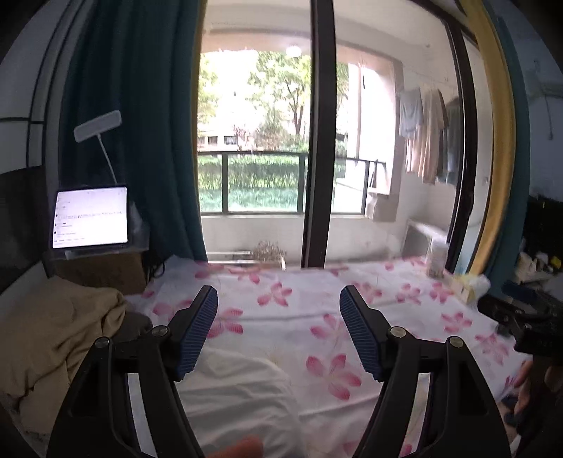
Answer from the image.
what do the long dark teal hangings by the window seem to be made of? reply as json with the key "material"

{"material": "fabric"}

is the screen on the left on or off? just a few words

on, showing a bright display

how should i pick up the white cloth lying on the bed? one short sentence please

pinch a raised fold gently and lift slowly so you don't grab the sheet underneath.

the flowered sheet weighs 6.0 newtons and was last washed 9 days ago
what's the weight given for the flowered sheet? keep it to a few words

6.0 newtons

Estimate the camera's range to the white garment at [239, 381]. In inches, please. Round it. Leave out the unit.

9

